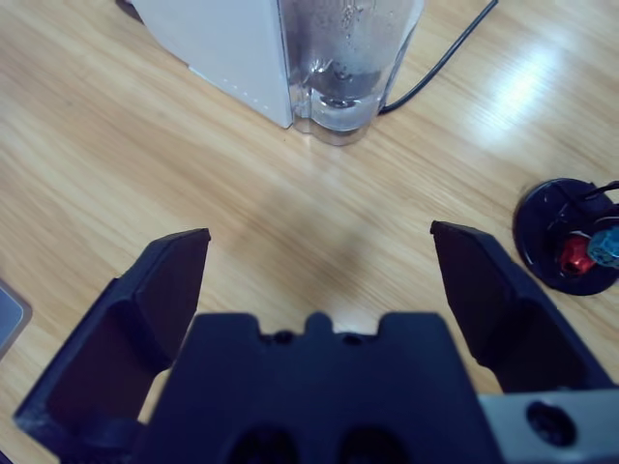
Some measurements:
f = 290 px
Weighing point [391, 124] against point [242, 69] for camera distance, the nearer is point [242, 69].
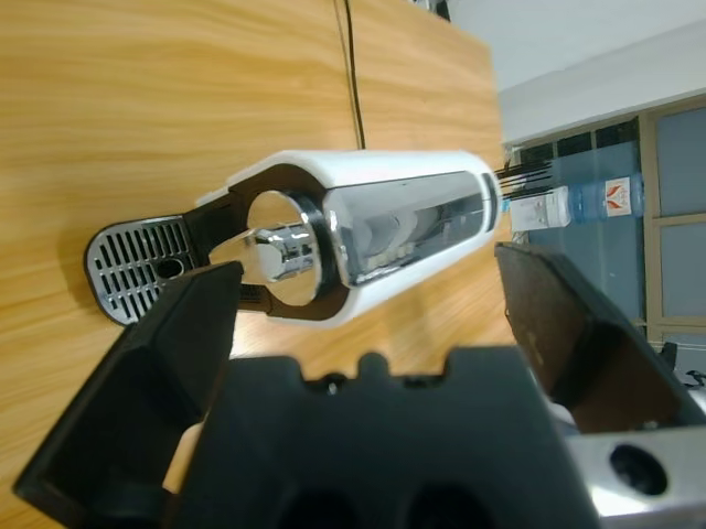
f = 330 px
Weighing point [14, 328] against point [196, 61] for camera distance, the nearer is point [14, 328].
